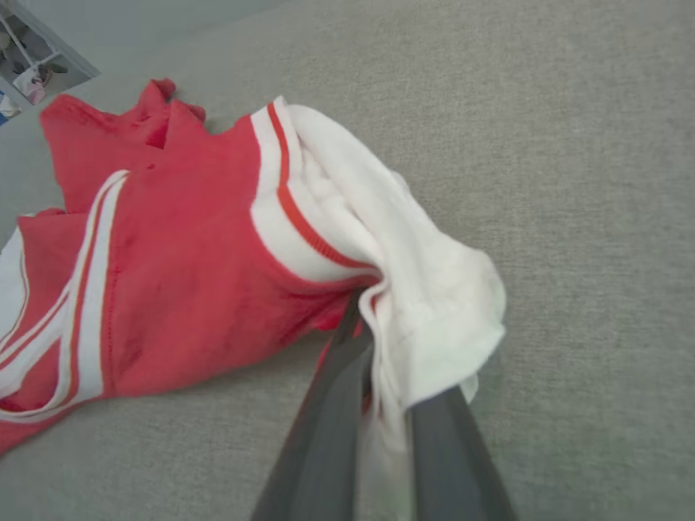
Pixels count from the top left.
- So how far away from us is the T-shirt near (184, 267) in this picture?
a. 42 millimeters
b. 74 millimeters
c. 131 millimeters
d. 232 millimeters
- c
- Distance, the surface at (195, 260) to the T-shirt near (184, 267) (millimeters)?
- 5 millimeters
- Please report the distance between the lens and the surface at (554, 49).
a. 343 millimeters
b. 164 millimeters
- b
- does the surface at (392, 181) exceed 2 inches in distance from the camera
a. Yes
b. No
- a
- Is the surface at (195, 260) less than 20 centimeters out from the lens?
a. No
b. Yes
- b
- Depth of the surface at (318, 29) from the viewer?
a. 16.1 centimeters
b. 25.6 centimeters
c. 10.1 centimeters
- b
